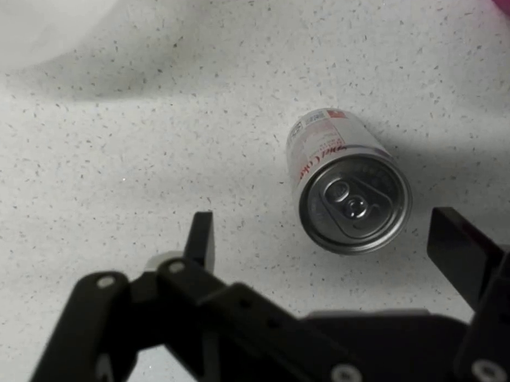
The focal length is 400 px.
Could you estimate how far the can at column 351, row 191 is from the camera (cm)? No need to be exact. Approx. 18 centimeters.
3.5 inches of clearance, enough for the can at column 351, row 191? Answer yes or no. Yes.
